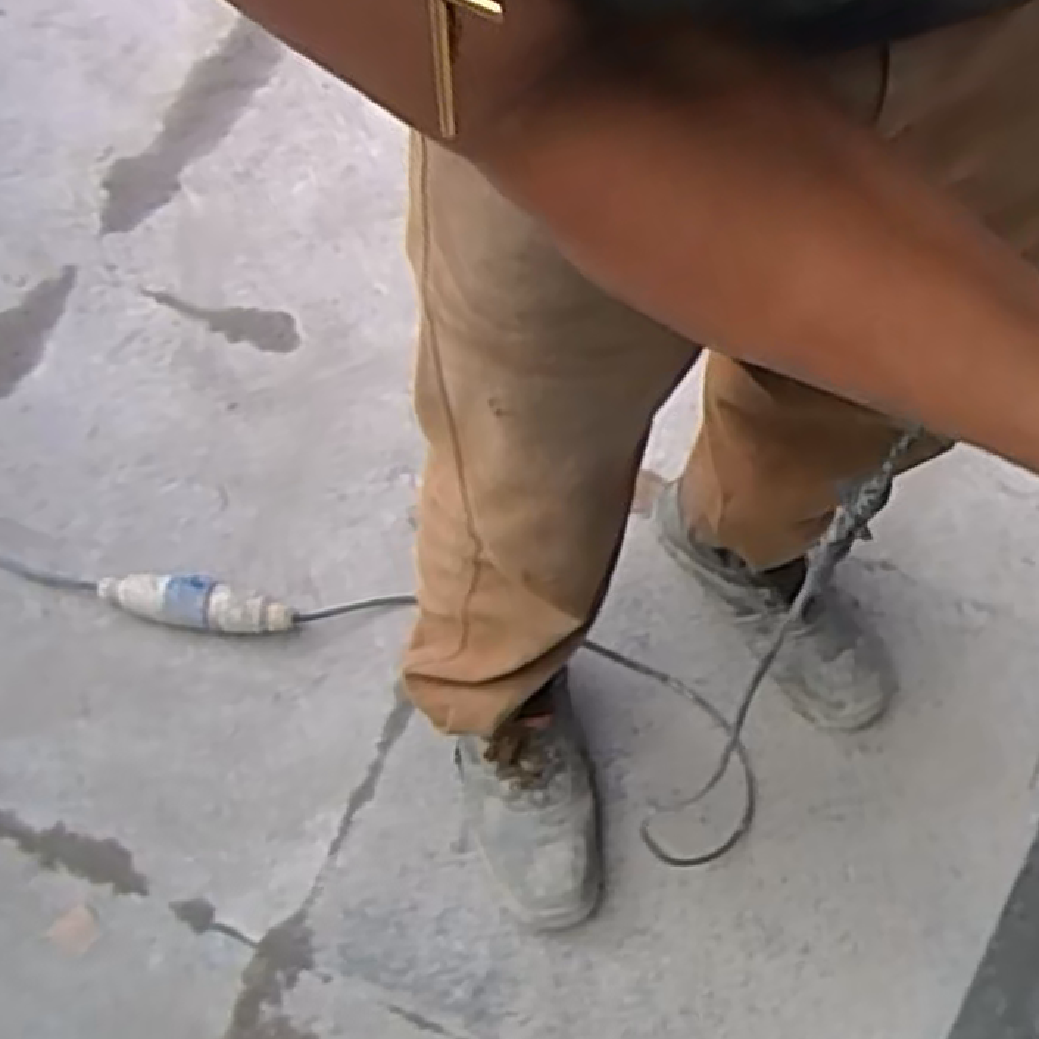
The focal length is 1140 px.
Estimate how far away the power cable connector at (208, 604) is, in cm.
116.6
